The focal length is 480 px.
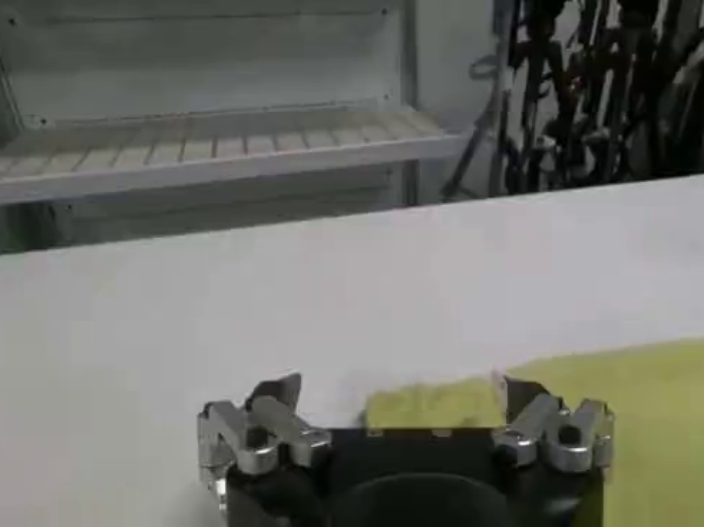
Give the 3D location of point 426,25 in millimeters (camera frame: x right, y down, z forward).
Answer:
(182, -579, 1144)

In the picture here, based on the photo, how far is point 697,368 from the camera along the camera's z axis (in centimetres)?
25.9

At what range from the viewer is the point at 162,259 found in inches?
15.73

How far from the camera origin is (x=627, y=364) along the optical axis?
26.4 cm

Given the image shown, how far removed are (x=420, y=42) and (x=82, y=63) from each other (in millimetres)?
766

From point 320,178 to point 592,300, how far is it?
984 mm

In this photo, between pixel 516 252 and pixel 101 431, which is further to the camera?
pixel 516 252

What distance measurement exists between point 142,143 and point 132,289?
0.69 m

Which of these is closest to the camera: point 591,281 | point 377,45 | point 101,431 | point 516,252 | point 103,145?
point 101,431

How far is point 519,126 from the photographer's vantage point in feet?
3.72

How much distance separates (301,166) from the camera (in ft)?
2.86

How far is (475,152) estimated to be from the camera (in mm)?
1329

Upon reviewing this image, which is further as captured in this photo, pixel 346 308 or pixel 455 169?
pixel 455 169

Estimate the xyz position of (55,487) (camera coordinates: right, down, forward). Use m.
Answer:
(-0.133, 0.101, 0.214)

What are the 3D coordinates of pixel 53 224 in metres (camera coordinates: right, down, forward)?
(-0.704, -0.093, 1.141)

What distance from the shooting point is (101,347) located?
302 millimetres

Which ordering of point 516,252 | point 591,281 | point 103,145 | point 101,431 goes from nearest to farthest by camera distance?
point 101,431
point 591,281
point 516,252
point 103,145

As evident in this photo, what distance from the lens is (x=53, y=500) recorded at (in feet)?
0.69

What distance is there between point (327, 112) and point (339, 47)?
0.538ft

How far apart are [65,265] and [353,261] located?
238mm

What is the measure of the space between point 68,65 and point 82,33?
0.242 feet

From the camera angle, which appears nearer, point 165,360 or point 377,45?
point 165,360

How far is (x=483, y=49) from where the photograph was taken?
119.2cm
